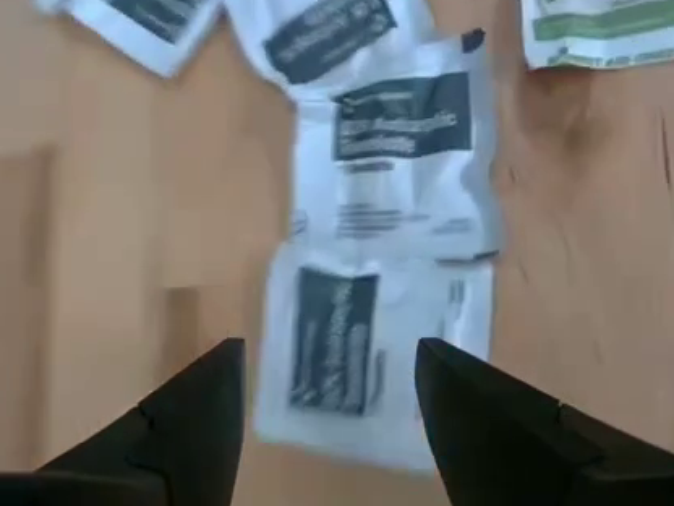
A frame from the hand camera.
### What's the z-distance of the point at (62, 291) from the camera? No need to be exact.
Around 0.17 m.

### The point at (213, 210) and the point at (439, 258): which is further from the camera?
The point at (213, 210).

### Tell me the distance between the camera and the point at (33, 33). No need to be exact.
Around 0.20 m.

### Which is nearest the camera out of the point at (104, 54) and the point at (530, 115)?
The point at (530, 115).

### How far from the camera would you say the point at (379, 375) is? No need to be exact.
Around 0.13 m.

